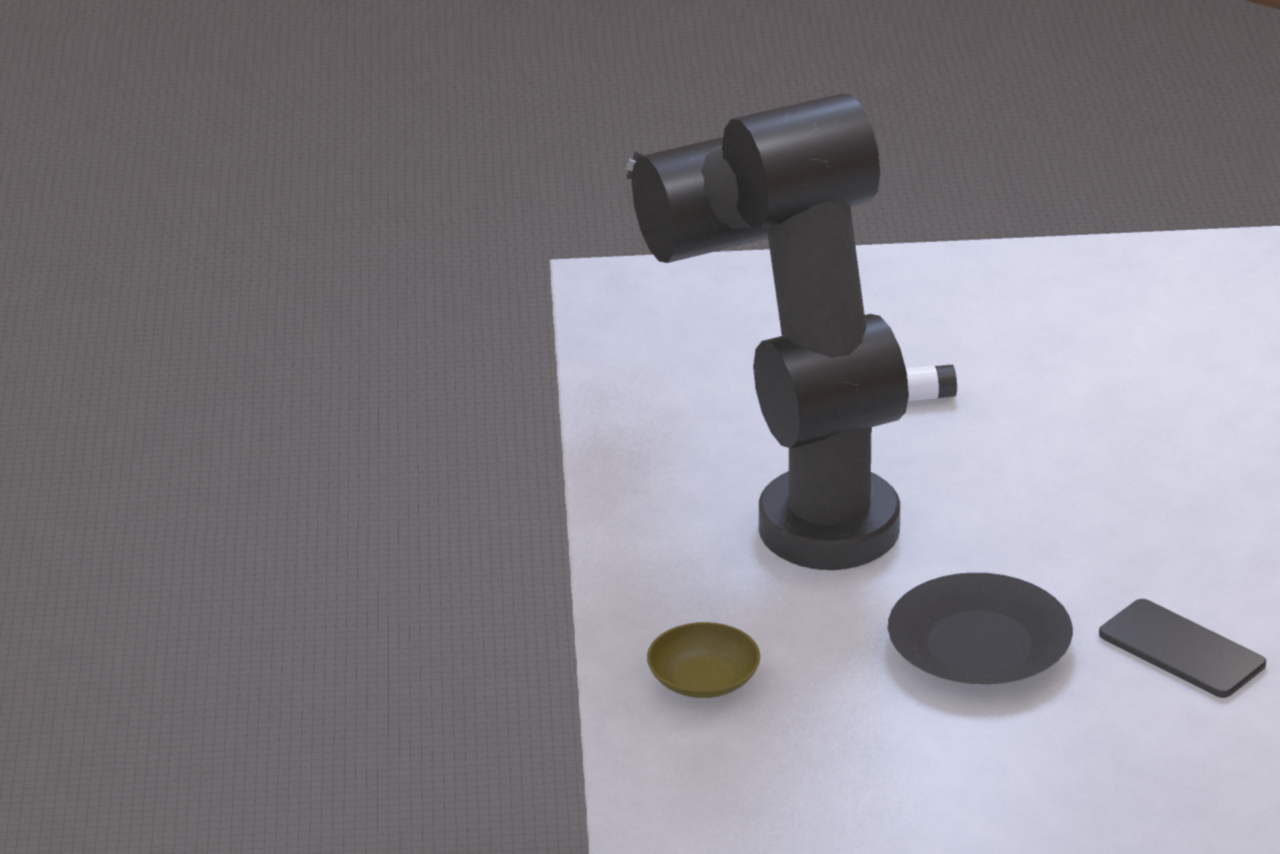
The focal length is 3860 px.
The phone located at [1182, 648] lies at roughly 3.54 m from the camera.
The z-distance from the camera to the bowl located at [703, 659] is 3.55 m.
The camera is separated from the plate located at [980, 628] by 3.58 m.
In camera coordinates, pixel [1022, 596] has a depth of 3.60 m.
The camera is separated from pixel [269, 47] by 5.91 m.
The distance separating the phone located at [1182, 648] and the battery located at [932, 382] is roughly 0.47 m.
The estimated depth of pixel [864, 150] from the camera is 3.52 m.
In this image, the depth of the battery located at [932, 382] is roughly 3.88 m.
